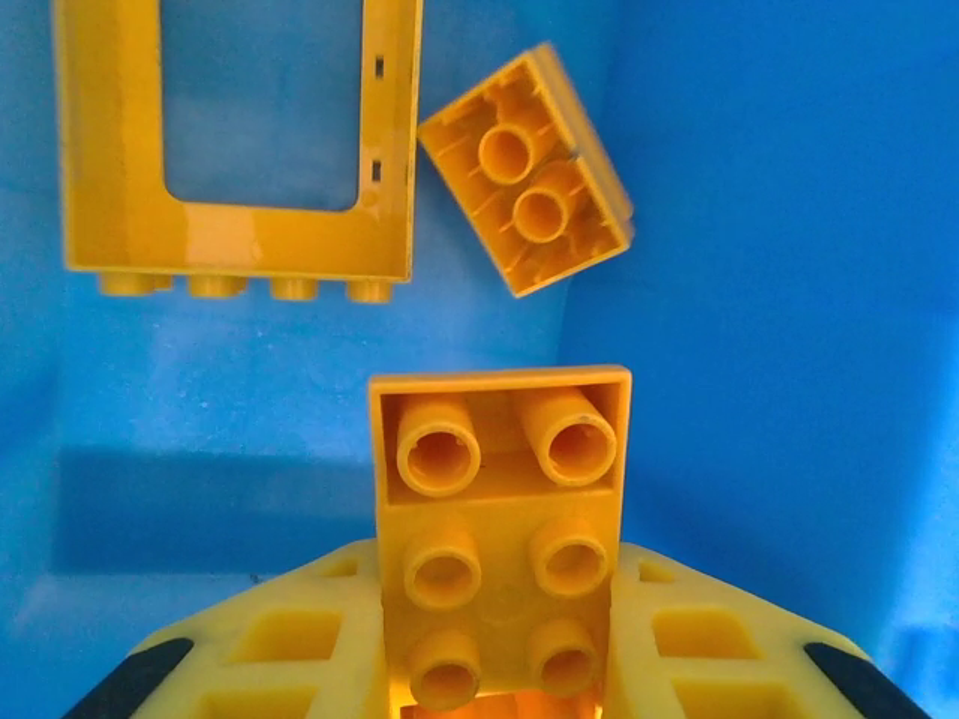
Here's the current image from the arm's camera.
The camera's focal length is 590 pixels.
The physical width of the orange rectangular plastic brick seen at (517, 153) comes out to 36 mm.
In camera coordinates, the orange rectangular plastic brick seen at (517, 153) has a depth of 138 mm.
